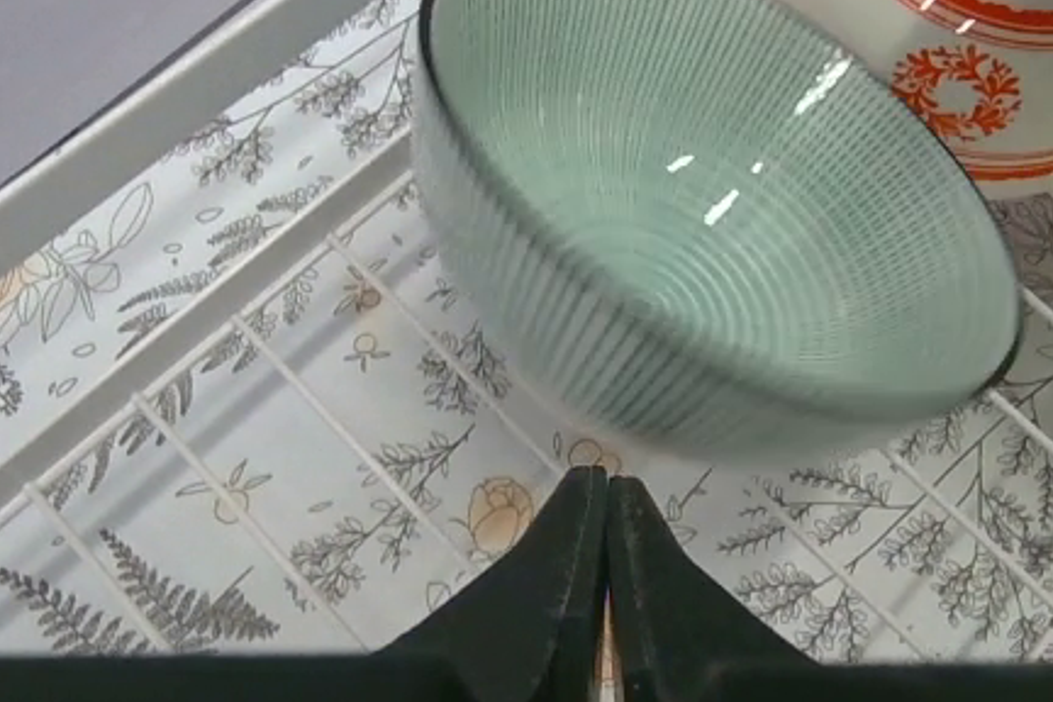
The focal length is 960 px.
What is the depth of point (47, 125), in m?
0.27
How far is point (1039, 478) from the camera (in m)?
0.25
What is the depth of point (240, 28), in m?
0.15
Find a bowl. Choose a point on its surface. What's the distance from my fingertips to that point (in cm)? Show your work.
Where the fingertips would meet: at (605, 495), depth ~ 14.9 cm
Bowl: at (712, 242), depth ~ 19.7 cm
Ahead = object depth - fingertip depth = 19.7 - 14.9 = 4.8 cm
Right of the fingertips ~ 2.2 cm
Down from the fingertips ~ -4.6 cm
Total distance = sqrt(ahead**2 + right**2 + down**2) = sqrt(4.8**2 + 2.2**2 + (-4.6)**2) = 7.0 cm
